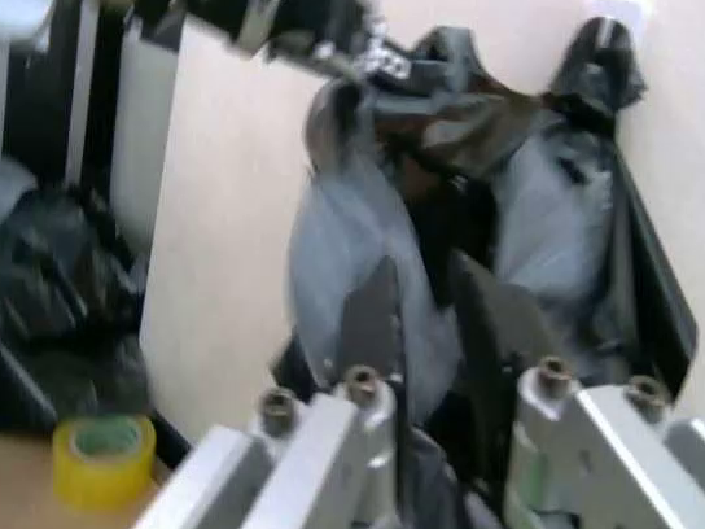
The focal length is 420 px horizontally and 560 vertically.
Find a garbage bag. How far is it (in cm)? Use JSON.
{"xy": [55, 288], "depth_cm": 72.2}
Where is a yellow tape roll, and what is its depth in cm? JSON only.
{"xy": [101, 482], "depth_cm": 55.1}
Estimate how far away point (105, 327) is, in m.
0.756
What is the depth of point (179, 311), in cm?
70.8
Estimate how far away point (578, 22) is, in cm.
40.0
